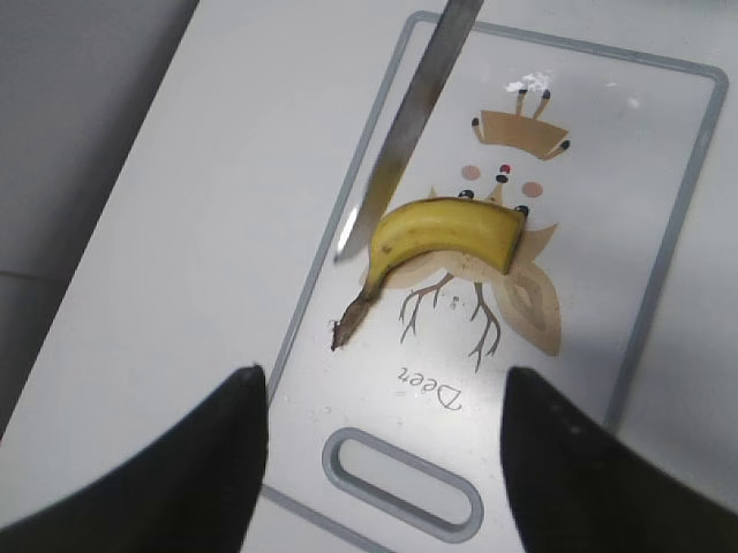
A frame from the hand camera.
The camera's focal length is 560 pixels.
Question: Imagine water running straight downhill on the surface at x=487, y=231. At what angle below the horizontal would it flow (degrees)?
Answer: 9 deg

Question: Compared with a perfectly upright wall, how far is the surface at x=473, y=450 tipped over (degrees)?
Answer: 89 deg

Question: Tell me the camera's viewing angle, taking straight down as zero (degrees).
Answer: 18 deg

